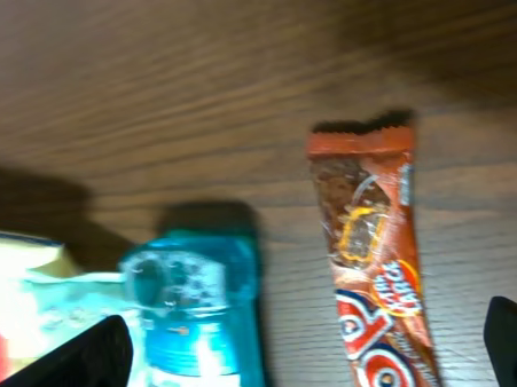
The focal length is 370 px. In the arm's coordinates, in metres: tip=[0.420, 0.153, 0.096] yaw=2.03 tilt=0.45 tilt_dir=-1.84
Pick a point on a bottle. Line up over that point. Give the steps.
Bottle: pixel (190, 270)
Where the gripper would land: (364, 249)
Error right in the image ≈ -0.083 m
Error up in the image ≈ -0.012 m
Image right, in the arm's axes = (cos(yaw), sin(yaw)) = (cos(2.03), sin(2.03)) = (-0.443, 0.896)
Image up, in the arm's axes = (-sin(yaw), cos(yaw)) = (-0.896, -0.443)
Move = error right * image right + error up * image up = -0.083 * (-0.443, 0.896) + (-0.012) * (-0.896, -0.443) = (0.048, -0.069) m
Target = tip + move = (0.420, 0.153) + (0.048, -0.069) = (0.468, 0.084) m
Distance to move = sqrt(0.048^2 + (-0.069)^2) = 0.084 m
Already lined up (within 0.02 m)? 0.084 >= 0.02, so no
